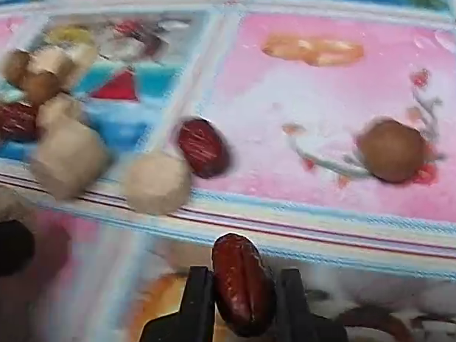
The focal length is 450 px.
- As the camera sees it, on which side, right or left, is the brown round fruit at column 394, row 148 free to be touched without a sideways swipe also catching the dark red date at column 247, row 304?
= right
- Would the centre of the photo get closer to the brown round fruit at column 394, row 148 if the brown round fruit at column 394, row 148 were nudged slightly rightward?
= no
